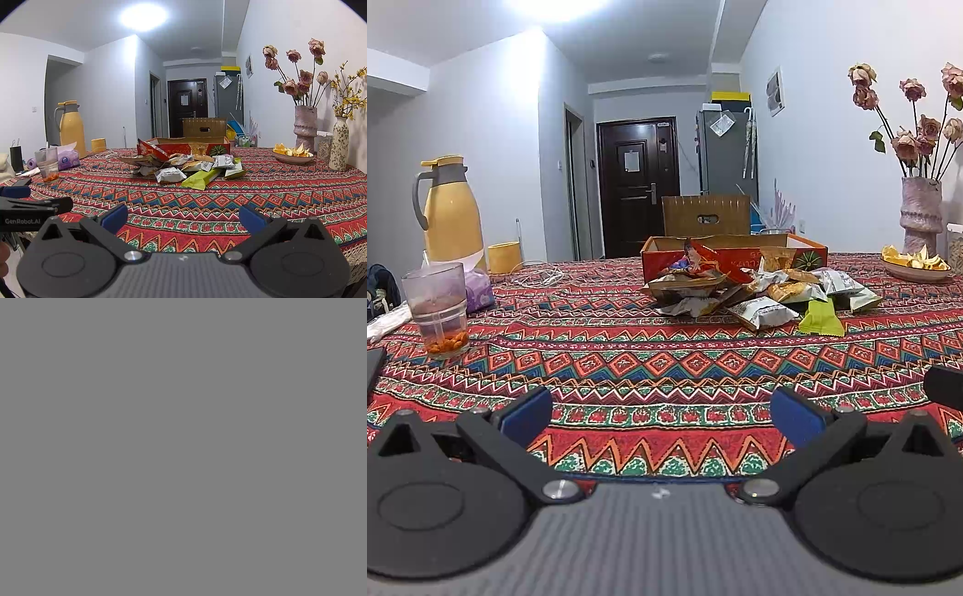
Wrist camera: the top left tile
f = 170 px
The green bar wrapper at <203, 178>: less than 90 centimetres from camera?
Yes.

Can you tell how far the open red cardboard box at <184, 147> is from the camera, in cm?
Roughly 57.1 centimetres.

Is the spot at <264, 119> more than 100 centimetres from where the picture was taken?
Yes.

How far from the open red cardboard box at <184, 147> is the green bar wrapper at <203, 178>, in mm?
Roughly 213 millimetres.

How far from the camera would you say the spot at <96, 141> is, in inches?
Roughly 36.7 inches.

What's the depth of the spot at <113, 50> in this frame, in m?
Roughly 2.656 metres.

